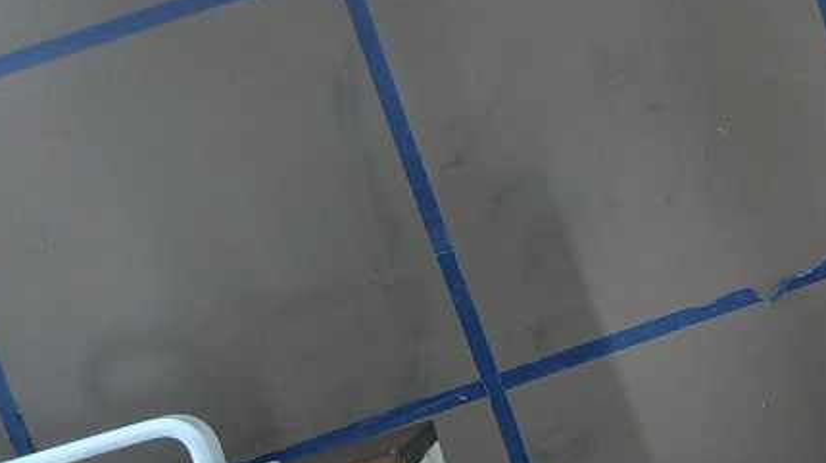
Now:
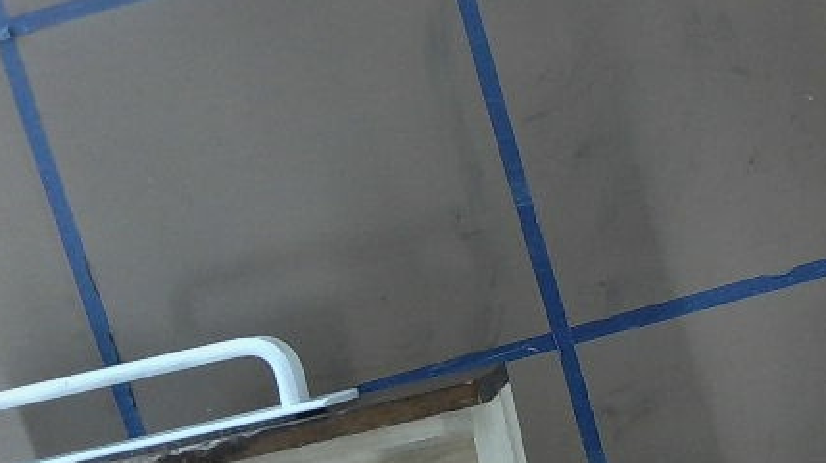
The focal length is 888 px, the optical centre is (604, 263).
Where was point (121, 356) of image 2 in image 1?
[32, 438]
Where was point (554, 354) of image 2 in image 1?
[484, 401]
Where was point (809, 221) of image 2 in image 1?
[729, 252]
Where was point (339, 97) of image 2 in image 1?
[246, 155]
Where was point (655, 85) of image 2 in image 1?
[569, 126]
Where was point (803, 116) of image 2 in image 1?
[717, 149]
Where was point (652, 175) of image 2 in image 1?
[571, 216]
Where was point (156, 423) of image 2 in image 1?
out of view
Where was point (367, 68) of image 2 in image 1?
[274, 124]
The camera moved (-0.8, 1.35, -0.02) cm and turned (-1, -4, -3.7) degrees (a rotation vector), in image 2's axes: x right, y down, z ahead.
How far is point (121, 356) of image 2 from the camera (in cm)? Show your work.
In image 1: (32, 438)
Lens distortion: small
With the camera's turn undone = (32, 438) rotated by (1, 4, 3.7) degrees = (109, 381)
Parallax in y = 381 - 356 = 25 px
Pixels from centre = 381 - 263 = 118 px
Depth = (focal length * move down - pixels from centre * move ahead) / parallax = (888 * 1.35 - 118 * (-0.02)) / 25 = (1198.8 - (-2.36)) / 25 = 1201.16 / 25 = 48.0 cm
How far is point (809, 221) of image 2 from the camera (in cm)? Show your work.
In image 1: (729, 252)
Lens distortion: small
With the camera's turn undone = (729, 252) rotated by (1, 4, 3.7) degrees = (794, 246)
Parallax in y = 246 - 221 = 25 px
Pixels from centre = 246 - 263 = -17 px
Depth = (focal length * move down - pixels from centre * move ahead) / parallax = (888 * 1.35 - (-17) * (-0.02)) / 25 = (1198.8 - 0.34) / 25 = 1198.46 / 25 = 47.9 cm
